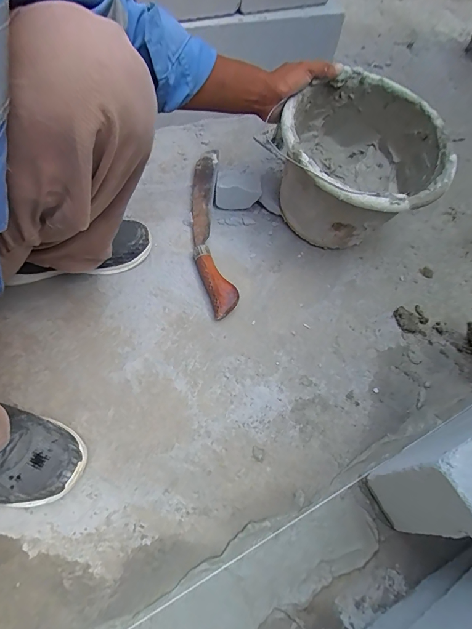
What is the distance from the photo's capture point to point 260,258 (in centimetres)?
66.6

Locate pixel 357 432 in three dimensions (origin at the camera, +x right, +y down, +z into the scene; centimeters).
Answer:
(18.3, 17.8, 53.6)

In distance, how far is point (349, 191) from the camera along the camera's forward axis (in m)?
0.499

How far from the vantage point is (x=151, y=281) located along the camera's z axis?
2.081 ft

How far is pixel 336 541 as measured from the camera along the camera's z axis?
0.466 m

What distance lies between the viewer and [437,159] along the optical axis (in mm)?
569

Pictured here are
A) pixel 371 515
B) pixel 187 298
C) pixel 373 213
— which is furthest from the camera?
pixel 187 298

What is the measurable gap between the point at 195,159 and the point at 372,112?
0.356 metres

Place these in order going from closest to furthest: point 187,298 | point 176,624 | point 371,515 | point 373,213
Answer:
point 176,624, point 371,515, point 373,213, point 187,298

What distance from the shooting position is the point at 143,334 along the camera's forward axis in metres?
0.582

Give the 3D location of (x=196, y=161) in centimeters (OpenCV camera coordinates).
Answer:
(-8.3, -32.6, 75.4)

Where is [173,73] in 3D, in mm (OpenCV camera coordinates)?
(-77, -297, 436)

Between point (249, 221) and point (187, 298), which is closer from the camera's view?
point (187, 298)

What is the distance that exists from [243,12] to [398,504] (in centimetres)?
87.7

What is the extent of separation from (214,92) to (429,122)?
36.7cm

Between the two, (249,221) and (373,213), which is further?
(249,221)

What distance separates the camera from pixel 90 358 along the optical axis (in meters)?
0.558

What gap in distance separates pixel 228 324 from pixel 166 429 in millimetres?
196

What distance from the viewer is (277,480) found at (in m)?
0.497

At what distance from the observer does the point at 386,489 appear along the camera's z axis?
19.03 inches

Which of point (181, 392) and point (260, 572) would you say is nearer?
point (260, 572)

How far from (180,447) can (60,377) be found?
21.4 centimetres

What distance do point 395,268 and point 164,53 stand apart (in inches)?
20.43
